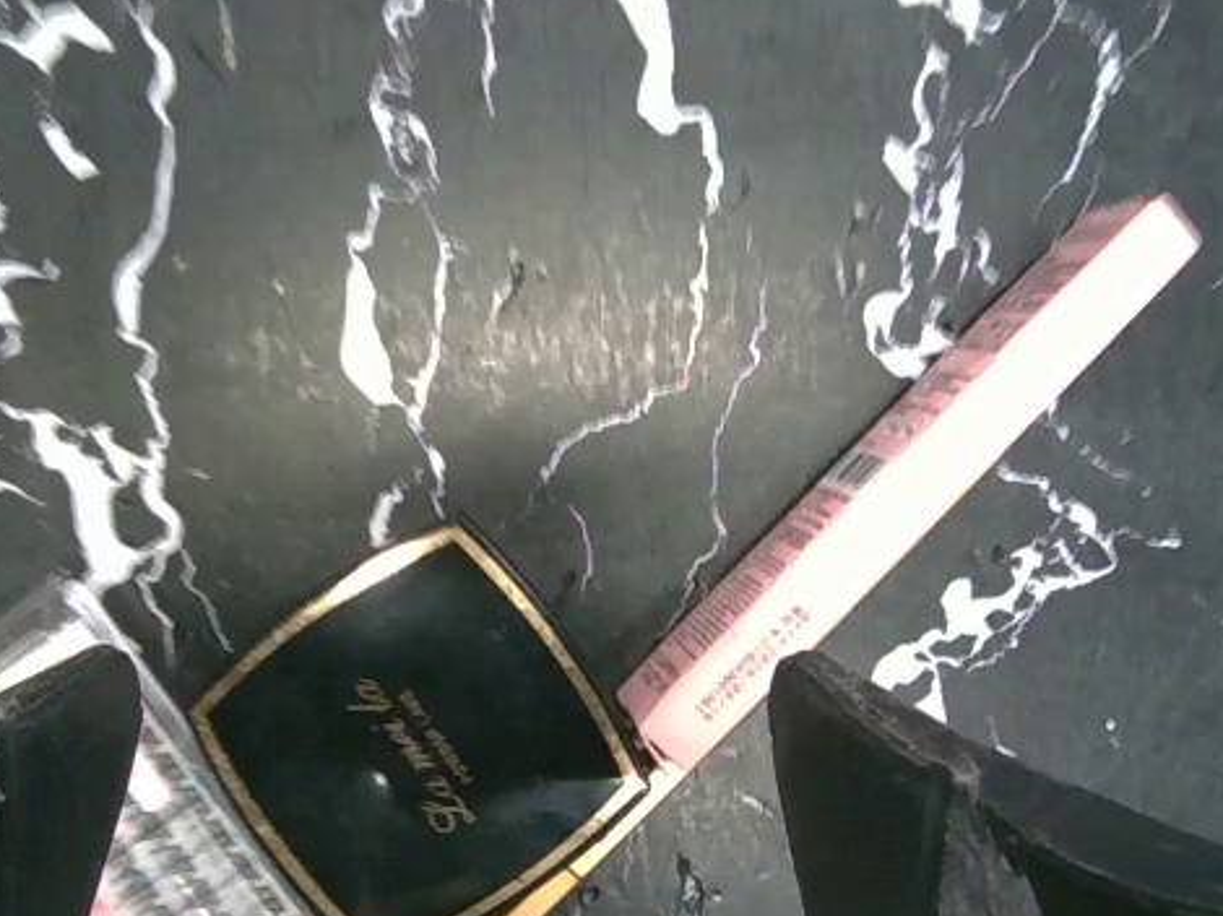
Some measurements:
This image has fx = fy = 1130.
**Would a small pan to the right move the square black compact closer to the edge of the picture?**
Yes.

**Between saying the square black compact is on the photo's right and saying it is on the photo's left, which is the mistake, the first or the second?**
The first.

